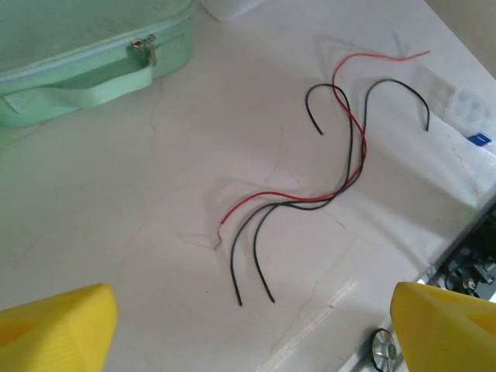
tool tip to the mint-green case near (73, 54) along axis (mm):
233
TCP line-up move for the mint-green case near (73, 54) (mm; count right and up as positive):
(-165, +60)
